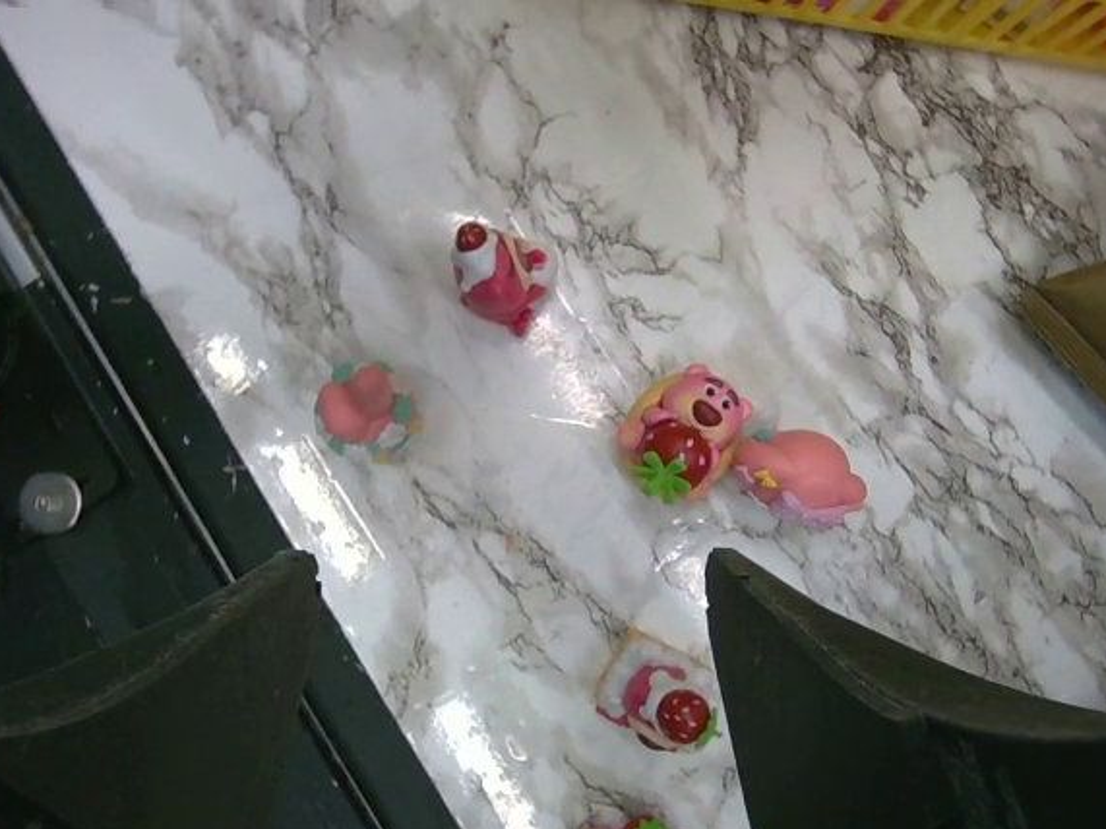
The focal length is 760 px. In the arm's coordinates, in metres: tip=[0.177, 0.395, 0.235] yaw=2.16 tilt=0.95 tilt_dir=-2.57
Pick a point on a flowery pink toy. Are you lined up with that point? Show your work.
Flowery pink toy: pixel (795, 469)
Where the gripper would land if lowered vertically: (515, 545)
Offset right in the picture ≈ 0.118 m
Offset up in the picture ≈ 0.031 m
Picture right, in the arm's axes = (cos(yaw), sin(yaw)) = (cos(2.16), sin(2.16)) = (-0.556, 0.831)
Picture up, in the arm's axes = (-sin(yaw), cos(yaw)) = (-0.831, -0.556)
Move = offset right * picture right + offset up * picture up = 0.118 * (-0.556, 0.831) + 0.031 * (-0.831, -0.556) = (-0.091, 0.081) m
New position = tip + move = (0.177, 0.395) + (-0.091, 0.081) = (0.086, 0.476) m
Length of the move = sqrt((-0.091)^2 + 0.081^2) = 0.122 m
Lined up (within 0.02 m)? 0.122 >= 0.02, so no
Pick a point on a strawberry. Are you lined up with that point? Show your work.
Strawberry: pixel (682, 715)
Where the gripper would land if lowered vertically: (515, 545)
Offset right in the picture ≈ 0.065 m
Offset up in the picture ≈ -0.066 m
Picture right, in the arm's axes = (cos(yaw), sin(yaw)) = (cos(2.16), sin(2.16)) = (-0.556, 0.831)
Picture up, in the arm's axes = (-sin(yaw), cos(yaw)) = (-0.831, -0.556)
Move = offset right * picture right + offset up * picture up = 0.065 * (-0.556, 0.831) + (-0.066) * (-0.831, -0.556) = (0.019, 0.091) m
New position = tip + move = (0.177, 0.395) + (0.019, 0.091) = (0.196, 0.486) m
Length of the move = sqrt(0.019^2 + 0.091^2) = 0.093 m
Lined up (within 0.02 m)? 0.093 >= 0.02, so no
